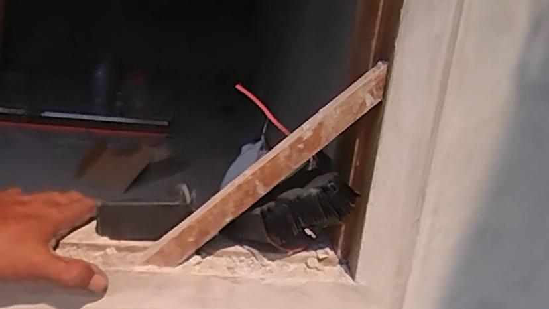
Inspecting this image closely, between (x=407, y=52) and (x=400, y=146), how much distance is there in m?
0.077

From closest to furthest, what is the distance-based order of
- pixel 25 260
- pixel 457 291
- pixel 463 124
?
pixel 25 260 → pixel 463 124 → pixel 457 291

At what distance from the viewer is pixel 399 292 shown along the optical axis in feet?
1.430

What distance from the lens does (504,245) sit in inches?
17.60

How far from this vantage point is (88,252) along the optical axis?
1.379ft

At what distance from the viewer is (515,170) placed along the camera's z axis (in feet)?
1.398

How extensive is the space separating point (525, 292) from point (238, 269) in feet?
0.906

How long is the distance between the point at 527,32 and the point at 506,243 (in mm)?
187

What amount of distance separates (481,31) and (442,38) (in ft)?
0.102

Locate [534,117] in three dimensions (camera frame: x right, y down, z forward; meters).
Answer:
(0.220, -0.031, 0.412)

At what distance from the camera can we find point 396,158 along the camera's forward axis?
0.407m

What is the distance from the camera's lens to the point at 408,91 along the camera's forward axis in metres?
0.395

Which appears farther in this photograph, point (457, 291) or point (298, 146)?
point (457, 291)

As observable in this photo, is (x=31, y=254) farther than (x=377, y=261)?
No

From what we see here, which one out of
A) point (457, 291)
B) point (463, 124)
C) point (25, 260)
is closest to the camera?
point (25, 260)

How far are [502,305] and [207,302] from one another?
281 millimetres

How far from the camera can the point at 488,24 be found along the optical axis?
38.9 cm

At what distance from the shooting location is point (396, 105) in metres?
0.397

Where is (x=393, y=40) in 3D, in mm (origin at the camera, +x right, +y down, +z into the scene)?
(96, -92, 393)

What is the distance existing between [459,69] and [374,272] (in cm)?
18.6

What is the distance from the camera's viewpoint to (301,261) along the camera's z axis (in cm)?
45.2

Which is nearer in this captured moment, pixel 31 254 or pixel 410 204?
pixel 31 254

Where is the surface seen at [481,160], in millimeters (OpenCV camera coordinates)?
(179, 5, 422)
